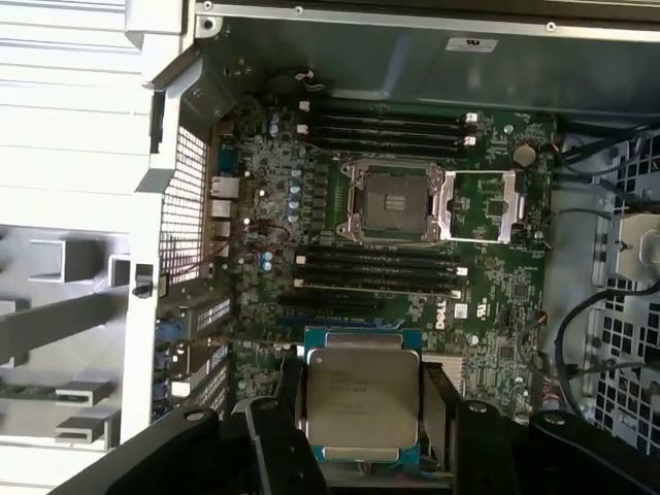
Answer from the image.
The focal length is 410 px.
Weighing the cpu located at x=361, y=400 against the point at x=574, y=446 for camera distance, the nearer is the point at x=574, y=446.
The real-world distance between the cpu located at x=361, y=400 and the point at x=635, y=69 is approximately 0.28m.
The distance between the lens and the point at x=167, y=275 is 0.25m.
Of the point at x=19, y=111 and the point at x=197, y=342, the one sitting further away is the point at x=19, y=111.
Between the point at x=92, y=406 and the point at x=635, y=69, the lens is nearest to the point at x=635, y=69.
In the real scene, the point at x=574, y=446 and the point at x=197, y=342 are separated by 0.25m, point to point.
